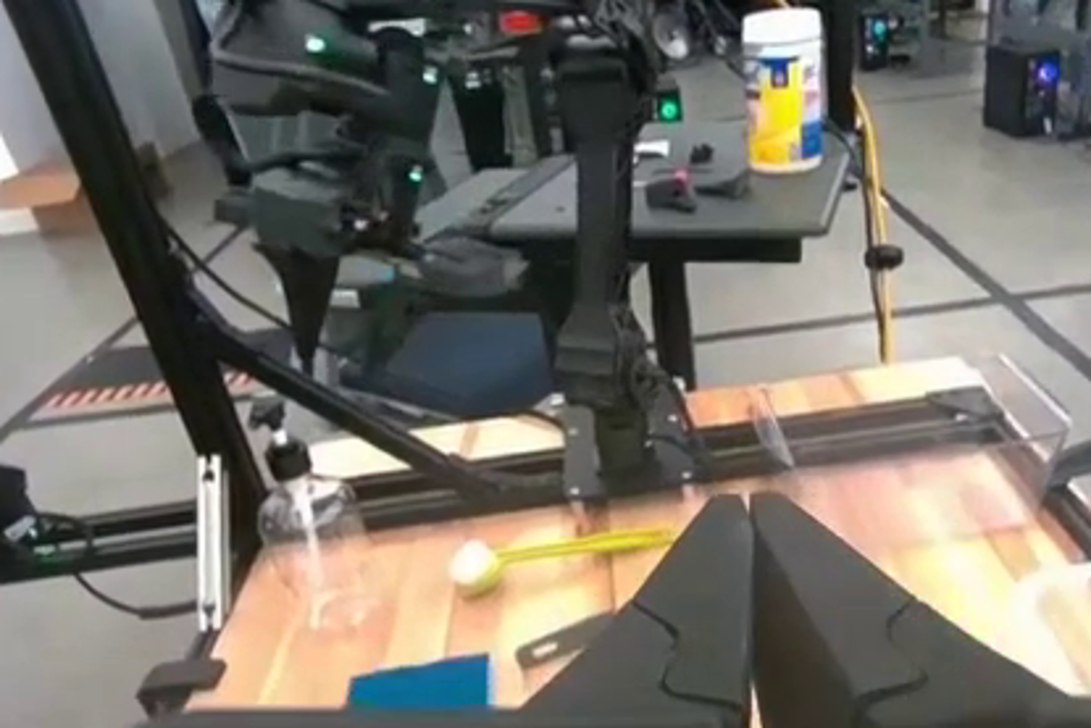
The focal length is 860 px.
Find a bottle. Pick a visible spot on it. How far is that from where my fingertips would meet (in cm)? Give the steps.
Where the fingertips would meet: pixel (751, 529), depth ≈ 10.9 cm
Bottle: pixel (311, 524), depth ≈ 64.9 cm
Forward = object depth - fingertip depth = 64.9 - 10.9 = 54.0 cm
Right of the fingertips ≈ -28.3 cm
Down from the fingertips ≈ 8.8 cm
Distance = √(forward² + right² + down²) = √(54.0² + (-28.3)² + 8.8²) = 61.6 cm
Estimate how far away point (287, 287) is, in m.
0.543
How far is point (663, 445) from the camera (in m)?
0.844
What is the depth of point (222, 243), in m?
4.340
